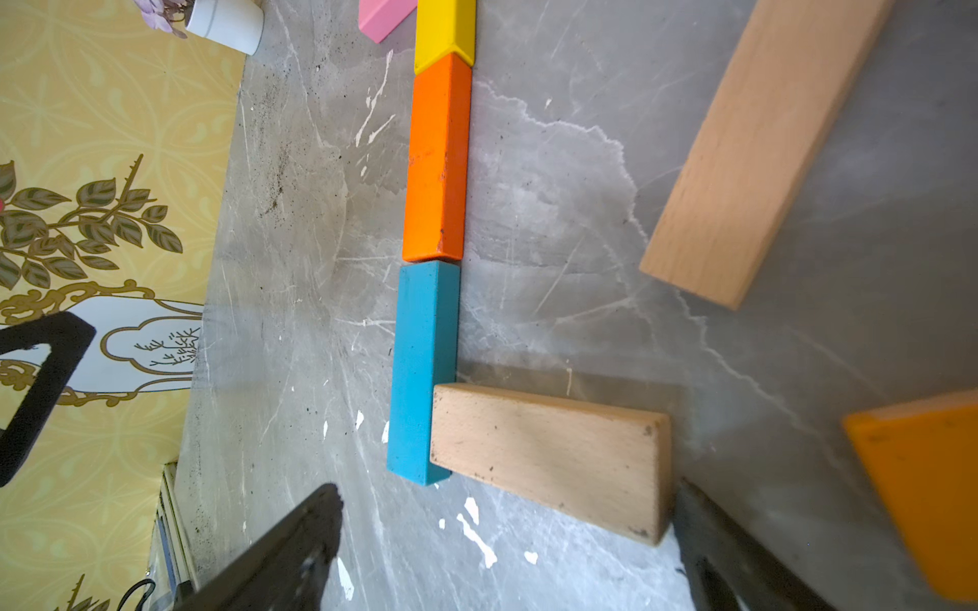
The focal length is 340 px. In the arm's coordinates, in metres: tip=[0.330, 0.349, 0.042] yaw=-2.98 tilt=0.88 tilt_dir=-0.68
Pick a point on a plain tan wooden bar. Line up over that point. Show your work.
Plain tan wooden bar: at (582, 456)
Going straight down, the gripper lands at: (537, 486)
Gap right in the image: about 0.016 m
Gap up in the image: about 0.011 m
Image right, in the arm's axes = (cos(yaw), sin(yaw)) = (cos(-2.98), sin(-2.98)) = (-0.987, -0.161)
Image up, in the arm's axes = (-sin(yaw), cos(yaw)) = (0.161, -0.987)
Move = gap right * image right + gap up * image up = 0.016 * (-0.987, -0.161) + 0.011 * (0.161, -0.987) = (-0.014, -0.013) m
New position = tip + move = (0.330, 0.349) + (-0.014, -0.013) = (0.316, 0.336) m
Distance to move = sqrt((-0.014)^2 + (-0.013)^2) = 0.019 m
Lined up already (within 0.02 m)? 0.019 < 0.02, so yes
